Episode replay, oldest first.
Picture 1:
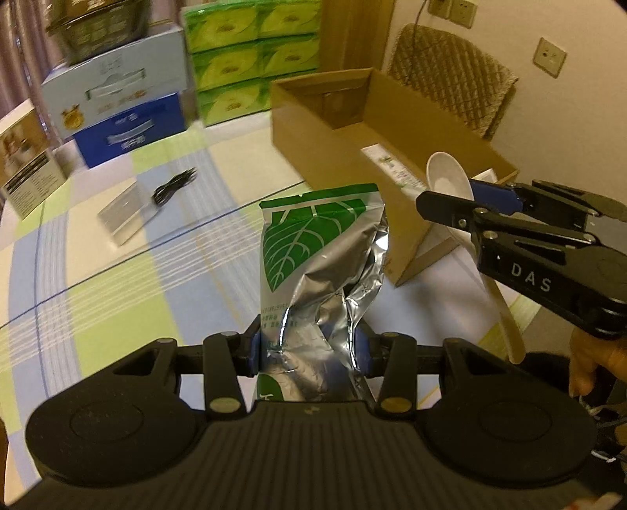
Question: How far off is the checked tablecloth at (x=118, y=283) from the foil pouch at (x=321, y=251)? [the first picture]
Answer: 334 millimetres

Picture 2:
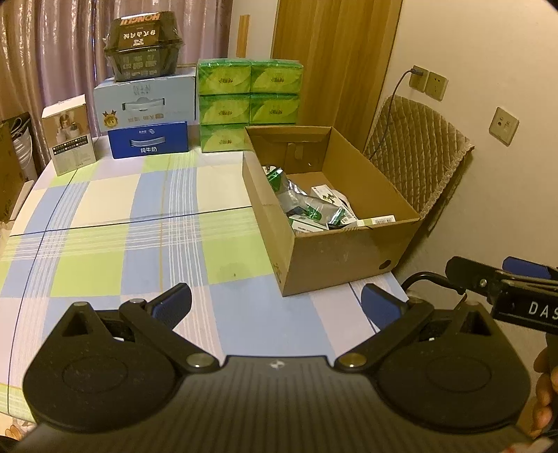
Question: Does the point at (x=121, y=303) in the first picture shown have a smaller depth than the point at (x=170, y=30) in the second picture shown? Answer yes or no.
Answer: Yes

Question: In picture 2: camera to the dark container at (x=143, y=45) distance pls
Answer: 443 millimetres

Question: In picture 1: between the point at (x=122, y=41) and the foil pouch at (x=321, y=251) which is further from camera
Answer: The point at (x=122, y=41)

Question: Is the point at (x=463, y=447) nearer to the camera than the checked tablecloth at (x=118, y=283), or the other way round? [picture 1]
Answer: The point at (x=463, y=447)

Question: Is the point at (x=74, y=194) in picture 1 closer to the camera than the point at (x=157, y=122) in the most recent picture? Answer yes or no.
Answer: Yes

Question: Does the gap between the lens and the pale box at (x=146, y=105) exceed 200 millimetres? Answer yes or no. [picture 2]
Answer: Yes

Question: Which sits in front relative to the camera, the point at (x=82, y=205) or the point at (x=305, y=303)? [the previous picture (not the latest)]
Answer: The point at (x=305, y=303)

